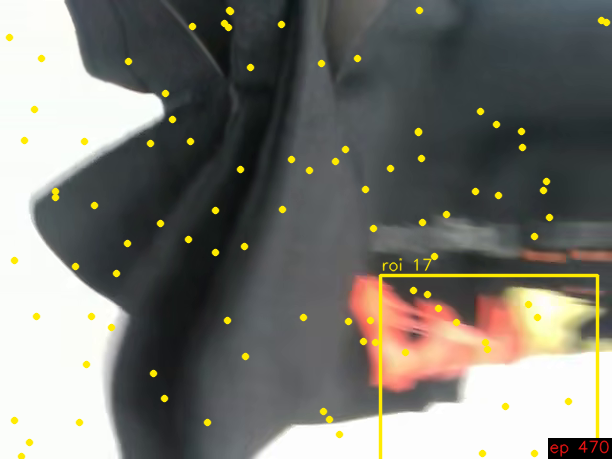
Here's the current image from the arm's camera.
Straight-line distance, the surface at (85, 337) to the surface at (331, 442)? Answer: They're about 10.8cm apart.
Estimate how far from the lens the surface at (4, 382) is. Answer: Its depth is about 19.7cm.
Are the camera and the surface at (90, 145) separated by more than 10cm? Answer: Yes
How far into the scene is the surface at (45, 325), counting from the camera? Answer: Maybe 19.8cm.
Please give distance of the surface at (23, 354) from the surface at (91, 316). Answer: 3.2cm or so.
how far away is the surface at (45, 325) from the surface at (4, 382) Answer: That's roughly 2.8cm.
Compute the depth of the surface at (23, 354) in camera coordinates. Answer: Roughly 19.8cm from the viewpoint.
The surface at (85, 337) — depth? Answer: The camera is 19.7cm from the surface at (85, 337).
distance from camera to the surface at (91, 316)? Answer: 19.7cm, roughly.
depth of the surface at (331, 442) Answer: The surface at (331, 442) sits about 18.9cm away.
